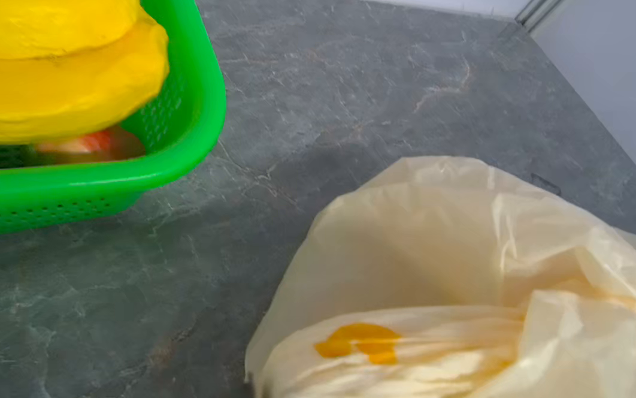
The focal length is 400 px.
Q: how far away is the surface at (x=415, y=71) from the camera in this shot
(Unit: centimetres)
A: 52.1
Q: From where this photo was taken, how far away is the surface at (x=0, y=354) (centimetres)?
A: 19.6
Q: Distance from camera: which is greater, the surface at (x=604, y=7) or the surface at (x=99, y=223)?
A: surface at (x=604, y=7)
Q: The surface at (x=234, y=133) — depth (centimetres)?
A: 34.3
